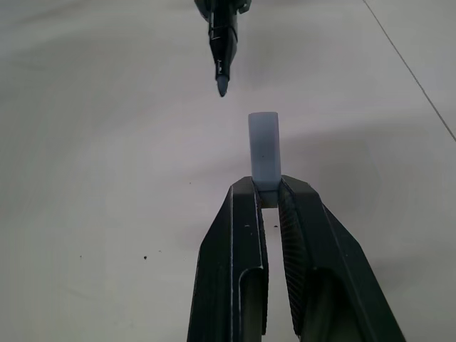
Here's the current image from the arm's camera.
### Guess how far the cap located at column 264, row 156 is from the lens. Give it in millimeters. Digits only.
93

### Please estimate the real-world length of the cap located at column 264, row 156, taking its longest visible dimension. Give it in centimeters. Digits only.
2.7

